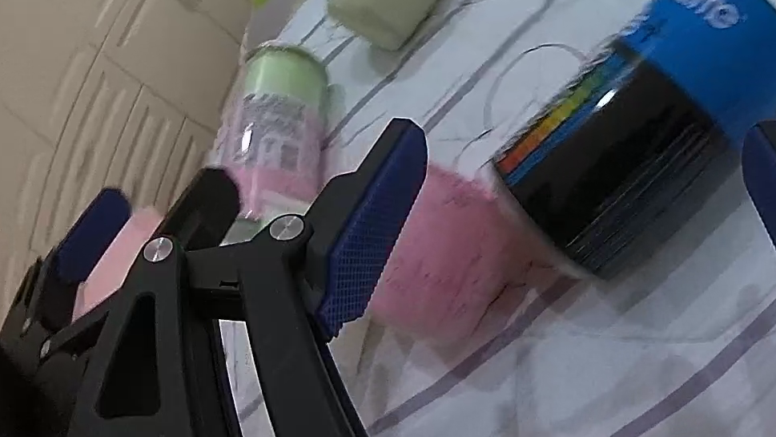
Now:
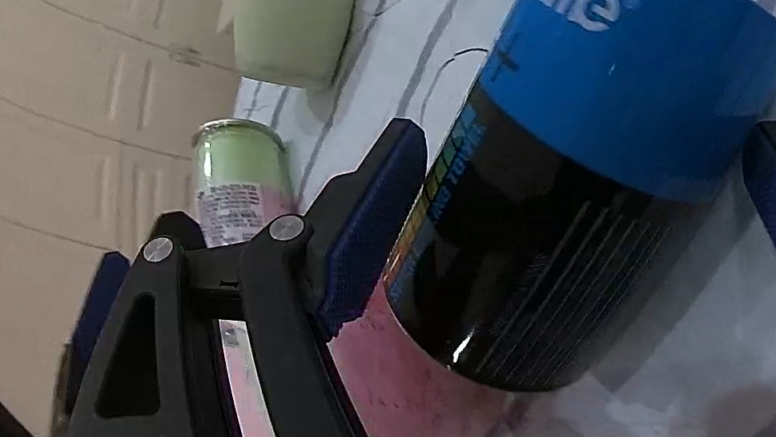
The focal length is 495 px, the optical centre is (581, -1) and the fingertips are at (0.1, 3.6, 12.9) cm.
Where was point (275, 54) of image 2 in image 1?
[377, 3]
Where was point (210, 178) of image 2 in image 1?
[262, 85]
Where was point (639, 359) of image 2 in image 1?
[646, 291]
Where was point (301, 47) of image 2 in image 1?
[396, 7]
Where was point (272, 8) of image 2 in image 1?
out of view
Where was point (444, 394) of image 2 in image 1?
[478, 285]
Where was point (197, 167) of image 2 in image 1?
[247, 75]
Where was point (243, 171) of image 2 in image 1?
[294, 90]
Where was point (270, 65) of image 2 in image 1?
[368, 9]
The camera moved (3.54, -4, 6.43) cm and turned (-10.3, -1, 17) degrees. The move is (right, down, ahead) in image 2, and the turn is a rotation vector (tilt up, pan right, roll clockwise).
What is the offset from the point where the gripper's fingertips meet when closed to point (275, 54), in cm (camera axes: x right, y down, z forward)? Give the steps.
In image 1: (377, 3)
Lens distortion: too large to triangulate
Depth ≈ 22.1 cm
Right of the camera ≈ -16.0 cm
Down from the camera ≈ 2.9 cm
Offset = (right, down, depth) - fingertips = (-16.0, 2.9, 22.1) - (0.1, 3.6, 12.9) = (-16.1, -0.7, 9.2) cm
Between the fingers? no
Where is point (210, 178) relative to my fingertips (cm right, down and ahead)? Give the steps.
In image 1: (262, 85)
Lens distortion: too large to triangulate
Depth ≈ 21.2 cm
Right of the camera ≈ -21.5 cm
Down from the camera ≈ 10.4 cm
Offset = (right, down, depth) - fingertips = (-21.5, 10.4, 21.2) - (0.1, 3.6, 12.9) = (-21.6, 6.8, 8.3) cm
Between the fingers? no
